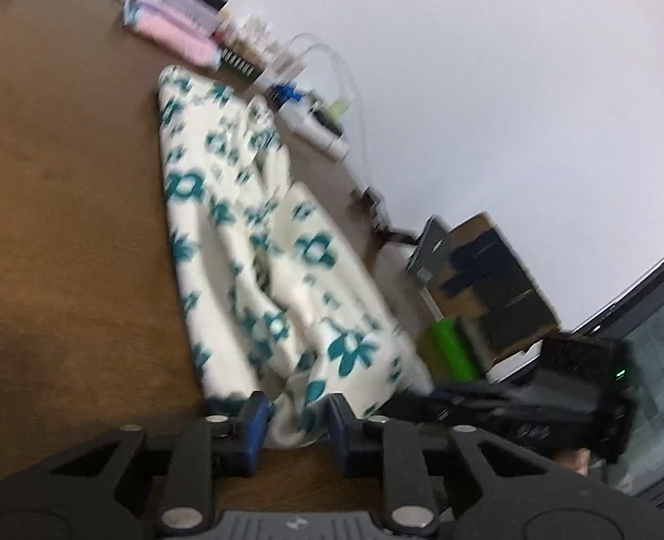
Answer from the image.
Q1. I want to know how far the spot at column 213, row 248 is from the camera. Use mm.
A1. Depth: 218 millimeters.

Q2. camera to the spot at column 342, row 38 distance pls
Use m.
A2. Depth: 0.727 meters.

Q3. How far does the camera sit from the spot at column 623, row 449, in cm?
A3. About 20.8 centimeters from the camera.

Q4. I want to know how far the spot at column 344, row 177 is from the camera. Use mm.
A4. Estimated at 701 millimeters.

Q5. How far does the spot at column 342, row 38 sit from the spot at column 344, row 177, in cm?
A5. Approximately 32.0 centimeters.

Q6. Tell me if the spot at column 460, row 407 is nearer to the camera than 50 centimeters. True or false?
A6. True.

